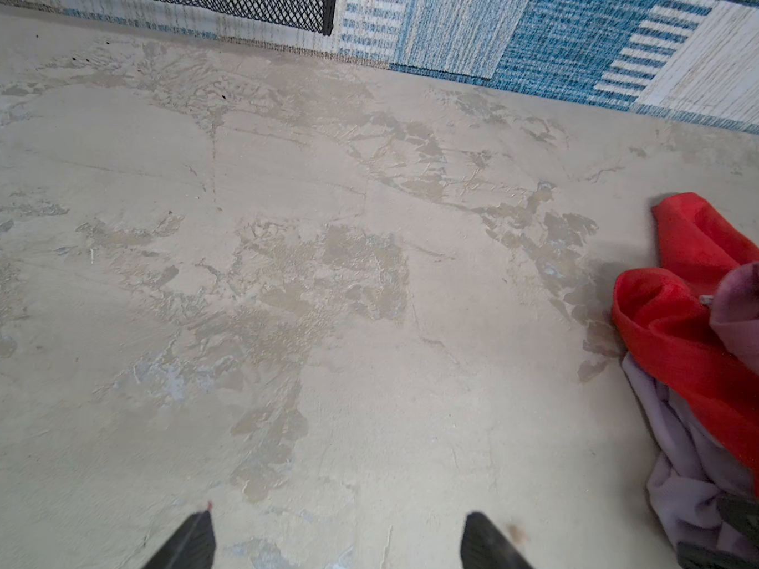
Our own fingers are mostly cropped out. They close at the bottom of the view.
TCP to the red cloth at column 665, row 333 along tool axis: 182 mm
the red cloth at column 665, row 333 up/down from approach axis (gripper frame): down by 45 mm
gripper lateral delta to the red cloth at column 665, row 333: right by 250 mm
